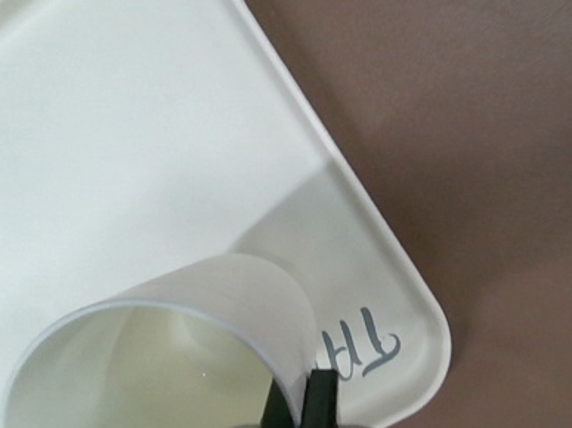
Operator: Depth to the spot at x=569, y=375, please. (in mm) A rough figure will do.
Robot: 214 mm
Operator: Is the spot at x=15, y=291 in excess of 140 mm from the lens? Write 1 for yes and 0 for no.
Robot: 1
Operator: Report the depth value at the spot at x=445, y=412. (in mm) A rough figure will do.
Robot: 228 mm
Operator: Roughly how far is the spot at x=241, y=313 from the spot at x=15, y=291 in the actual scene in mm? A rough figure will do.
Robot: 137 mm
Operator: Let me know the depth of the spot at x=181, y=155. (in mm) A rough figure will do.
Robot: 221 mm
